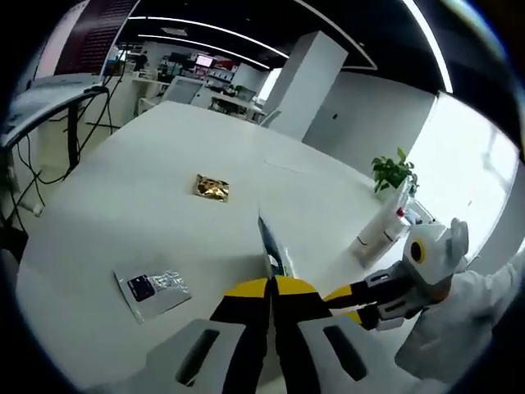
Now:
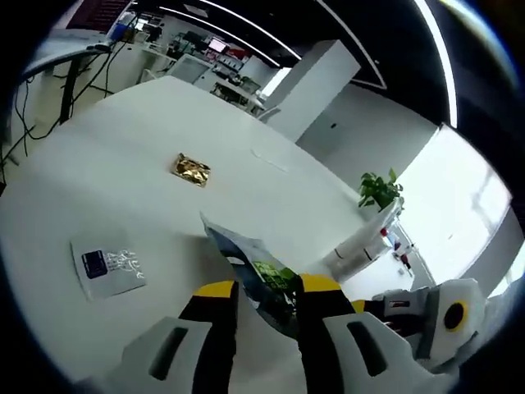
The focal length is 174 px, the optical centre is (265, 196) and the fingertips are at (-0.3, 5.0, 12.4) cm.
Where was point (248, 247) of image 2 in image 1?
[278, 247]
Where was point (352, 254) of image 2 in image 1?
[374, 239]
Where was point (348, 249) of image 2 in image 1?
[369, 235]
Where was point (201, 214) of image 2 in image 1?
[230, 227]
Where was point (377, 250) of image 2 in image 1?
[397, 231]
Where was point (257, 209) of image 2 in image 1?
[280, 213]
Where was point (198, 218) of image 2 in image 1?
[228, 231]
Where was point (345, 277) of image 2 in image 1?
[372, 261]
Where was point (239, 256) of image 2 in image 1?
[275, 256]
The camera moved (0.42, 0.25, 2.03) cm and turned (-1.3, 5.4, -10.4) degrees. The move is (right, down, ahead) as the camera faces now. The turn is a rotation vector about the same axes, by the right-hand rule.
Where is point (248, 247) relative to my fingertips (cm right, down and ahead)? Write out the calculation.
In image 1: (278, 247)
Lens distortion: small
With the camera's turn undone = (278, 247) rotated by (1.3, -5.4, 10.4) degrees = (253, 243)
Disparity in x = 253 − 248 = 5 px, too small to triangulate
Estimated depth ≈ 16.1 cm
Right of the camera ≈ -1.7 cm
Down from the camera ≈ 4.9 cm
From the fingertips = (right, down, depth) − fingertips = (-1.7, 4.9, 16.1) − (-0.3, 5.0, 12.4) = (-1.4, -0.1, 3.7) cm
Between the fingers? no
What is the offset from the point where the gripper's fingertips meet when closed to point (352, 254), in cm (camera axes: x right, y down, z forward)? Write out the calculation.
In image 1: (374, 239)
Lens distortion: too large to triangulate
Estimated depth ≈ 28.2 cm
Right of the camera ≈ 16.1 cm
Down from the camera ≈ 10.8 cm
From the fingertips = (right, down, depth) − fingertips = (16.1, 10.8, 28.2) − (-0.3, 5.0, 12.4) = (16.4, 5.8, 15.8) cm
Between the fingers? no
